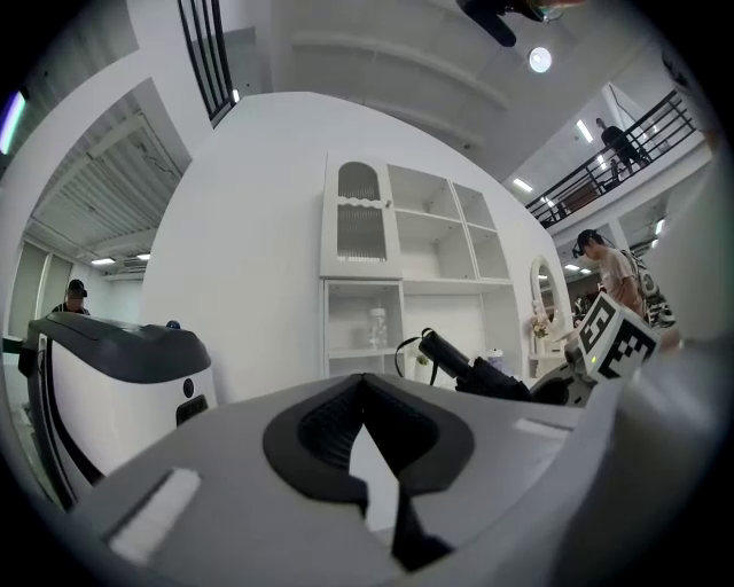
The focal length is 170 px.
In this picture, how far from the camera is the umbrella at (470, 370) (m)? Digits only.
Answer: 0.171
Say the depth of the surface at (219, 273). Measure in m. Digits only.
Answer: 0.723
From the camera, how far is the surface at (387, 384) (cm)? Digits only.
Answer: 9.0
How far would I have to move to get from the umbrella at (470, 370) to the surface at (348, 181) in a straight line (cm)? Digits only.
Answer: 79.7
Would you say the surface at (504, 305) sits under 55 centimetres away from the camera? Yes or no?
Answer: no
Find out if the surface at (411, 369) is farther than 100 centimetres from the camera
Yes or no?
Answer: no
